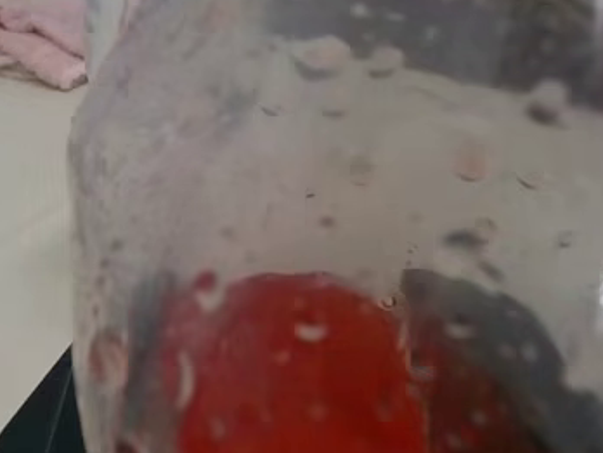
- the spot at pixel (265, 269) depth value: 7.5 centimeters
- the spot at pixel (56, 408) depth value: 7.1 centimeters
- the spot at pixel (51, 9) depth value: 55.0 centimeters
